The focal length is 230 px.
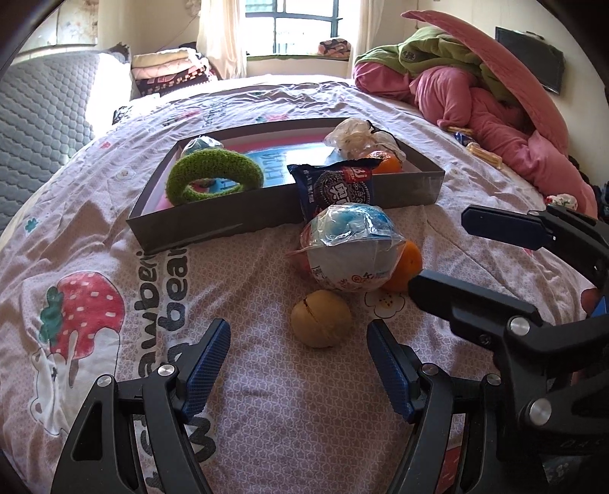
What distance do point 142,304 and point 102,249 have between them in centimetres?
12.3

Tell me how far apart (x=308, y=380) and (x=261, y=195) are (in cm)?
13.0

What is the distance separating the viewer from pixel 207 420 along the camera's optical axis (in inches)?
3.67

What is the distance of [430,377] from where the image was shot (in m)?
0.07

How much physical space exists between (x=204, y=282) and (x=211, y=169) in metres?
0.08

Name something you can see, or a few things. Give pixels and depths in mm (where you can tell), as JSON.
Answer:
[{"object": "wrapped blue-white ball", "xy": [351, 247], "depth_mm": 102}, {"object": "green ring", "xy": [214, 176]}, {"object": "yellow-brown ball", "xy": [321, 323], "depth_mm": 116}, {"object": "bedspread", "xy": [113, 304], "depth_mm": 130}, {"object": "dark snack bag", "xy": [335, 189], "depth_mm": 153}, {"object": "grey box", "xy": [418, 186], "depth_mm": 201}]

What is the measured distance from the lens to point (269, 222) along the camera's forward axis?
18.9cm

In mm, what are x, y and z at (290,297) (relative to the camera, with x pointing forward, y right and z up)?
(147, -7, -23)

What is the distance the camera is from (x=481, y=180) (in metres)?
0.28

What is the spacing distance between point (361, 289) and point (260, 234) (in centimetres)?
9.9

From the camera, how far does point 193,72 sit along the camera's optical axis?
1.23 meters

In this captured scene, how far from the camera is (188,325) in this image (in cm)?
13.0

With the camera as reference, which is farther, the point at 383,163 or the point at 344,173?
the point at 383,163

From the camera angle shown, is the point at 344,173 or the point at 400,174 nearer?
the point at 344,173

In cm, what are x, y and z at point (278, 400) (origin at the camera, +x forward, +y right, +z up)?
(10.4, -1.2, -7.1)

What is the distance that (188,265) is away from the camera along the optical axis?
159 millimetres

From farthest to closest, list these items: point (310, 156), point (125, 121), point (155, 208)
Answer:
point (125, 121) → point (310, 156) → point (155, 208)

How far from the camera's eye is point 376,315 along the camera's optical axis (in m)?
0.14
